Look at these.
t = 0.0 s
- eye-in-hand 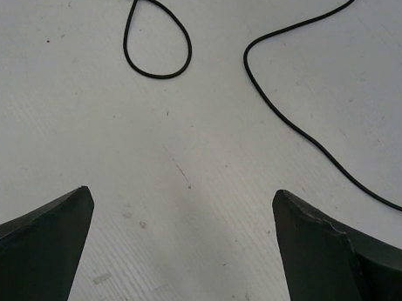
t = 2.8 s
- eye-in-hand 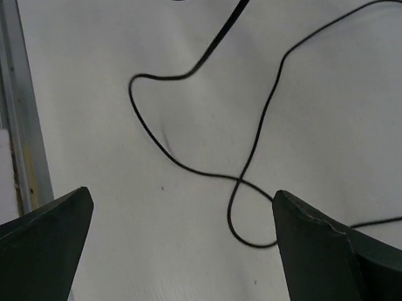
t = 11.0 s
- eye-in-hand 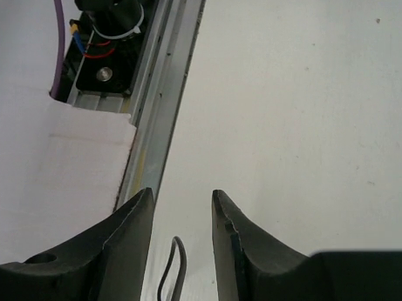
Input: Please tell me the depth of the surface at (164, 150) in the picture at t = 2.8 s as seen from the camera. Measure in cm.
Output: 38.0
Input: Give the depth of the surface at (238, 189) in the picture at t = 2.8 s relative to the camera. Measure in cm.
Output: 35.1
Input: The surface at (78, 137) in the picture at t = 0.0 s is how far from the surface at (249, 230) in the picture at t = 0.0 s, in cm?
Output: 16.3
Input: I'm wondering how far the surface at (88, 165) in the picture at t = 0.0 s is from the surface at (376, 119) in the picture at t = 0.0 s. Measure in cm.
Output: 24.6
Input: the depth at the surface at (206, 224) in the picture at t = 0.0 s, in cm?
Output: 27.0
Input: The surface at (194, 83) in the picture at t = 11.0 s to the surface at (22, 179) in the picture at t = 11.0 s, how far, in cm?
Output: 22.2
